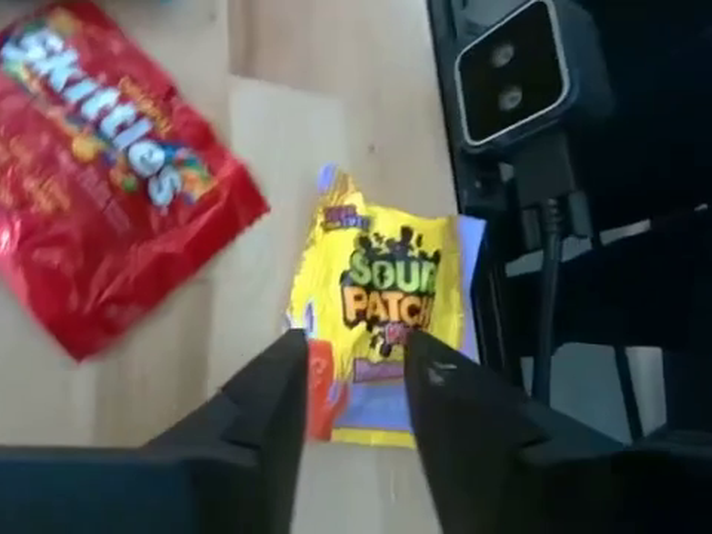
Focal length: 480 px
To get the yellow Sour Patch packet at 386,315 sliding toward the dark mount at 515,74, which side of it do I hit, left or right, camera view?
Left

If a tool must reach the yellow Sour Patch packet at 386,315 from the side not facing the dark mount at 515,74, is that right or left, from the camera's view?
Left

